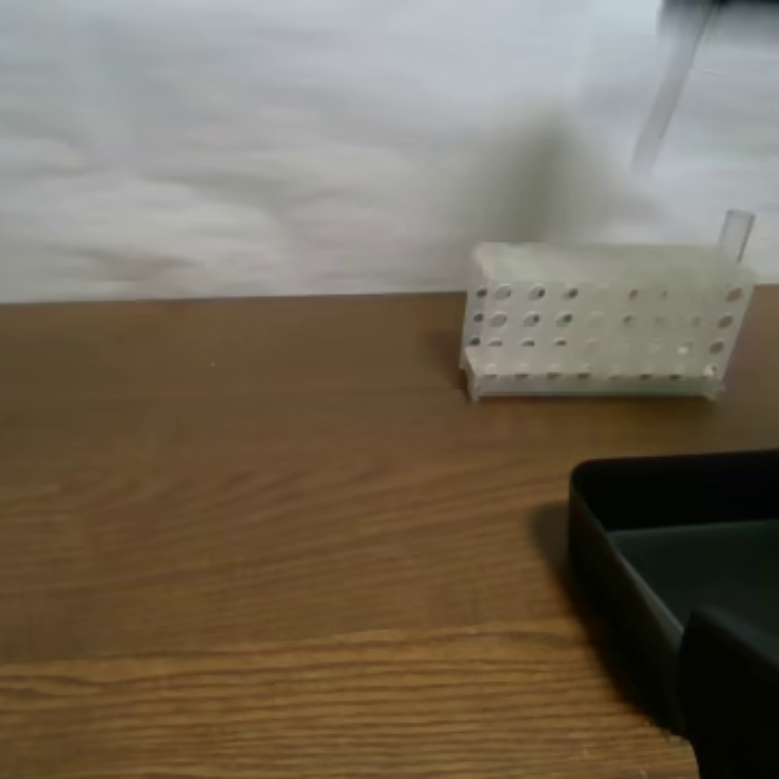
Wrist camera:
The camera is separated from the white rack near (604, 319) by forty-six centimetres.
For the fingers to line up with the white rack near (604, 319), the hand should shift seventeen centimetres to the right.
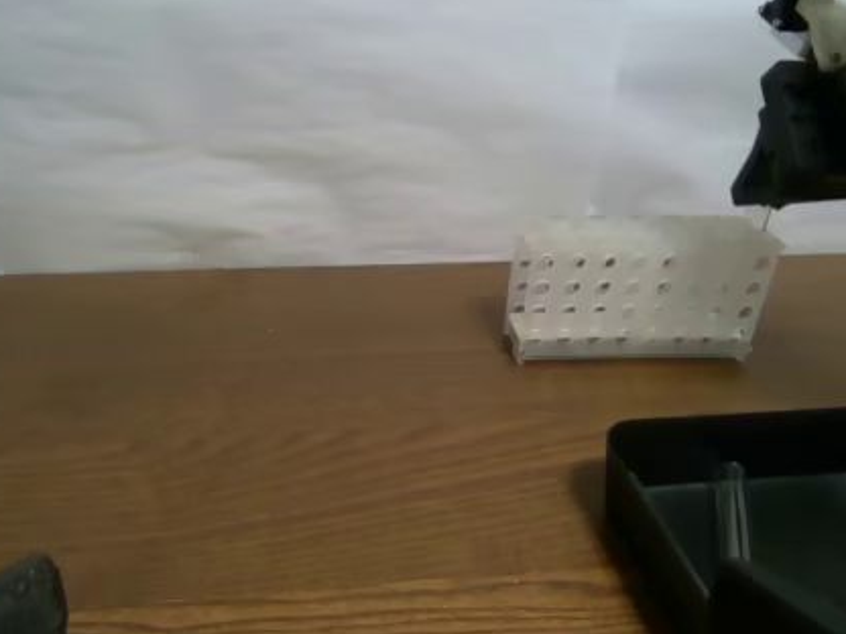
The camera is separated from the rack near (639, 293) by forty-six centimetres.
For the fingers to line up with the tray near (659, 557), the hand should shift twelve centimetres to the right.
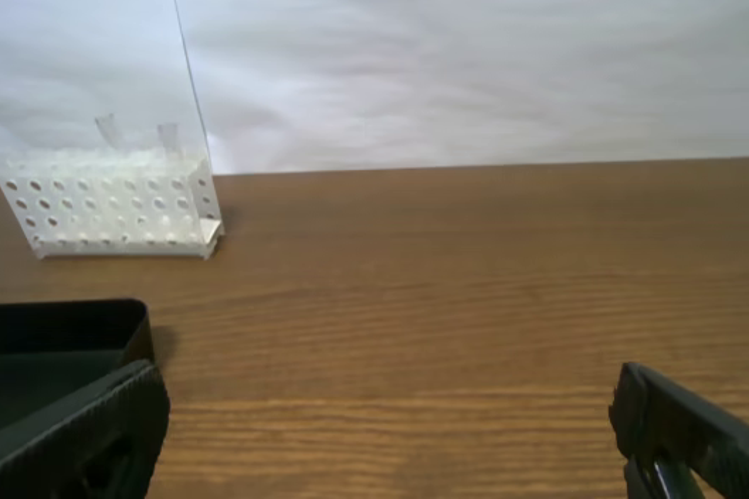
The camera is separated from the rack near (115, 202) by forty-three centimetres.
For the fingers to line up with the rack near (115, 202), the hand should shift twenty-eight centimetres to the left.
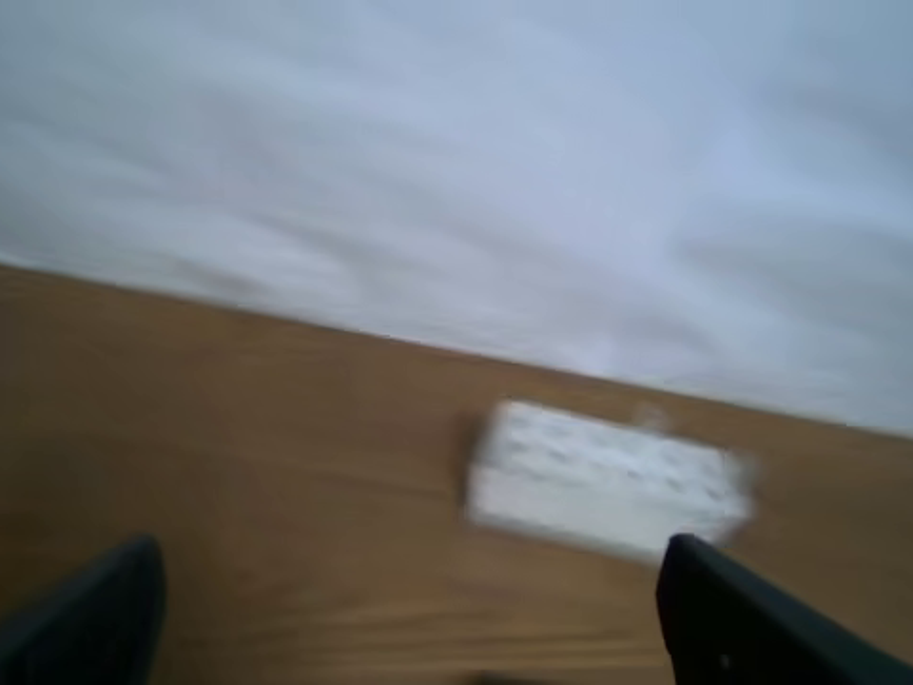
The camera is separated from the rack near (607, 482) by forty-three centimetres.
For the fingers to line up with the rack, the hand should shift thirteen centimetres to the right.
